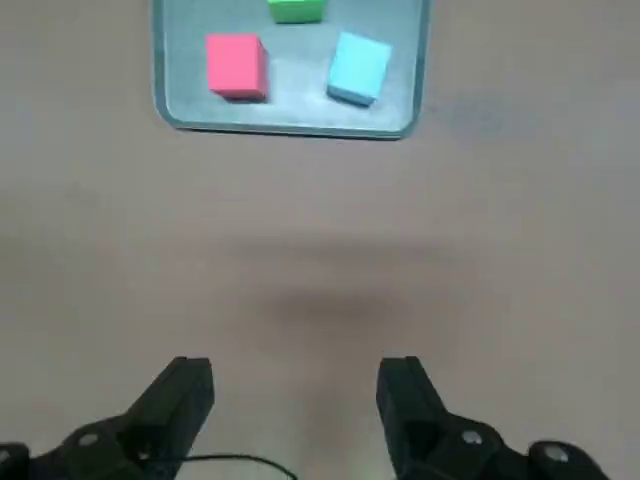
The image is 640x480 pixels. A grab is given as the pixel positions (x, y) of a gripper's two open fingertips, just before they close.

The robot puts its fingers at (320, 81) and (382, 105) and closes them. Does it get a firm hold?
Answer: Yes

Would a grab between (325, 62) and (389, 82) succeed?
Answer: Yes

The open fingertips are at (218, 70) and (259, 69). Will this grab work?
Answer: No

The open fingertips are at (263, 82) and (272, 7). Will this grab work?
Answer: No

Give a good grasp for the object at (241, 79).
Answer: [[206, 70], [271, 69]]

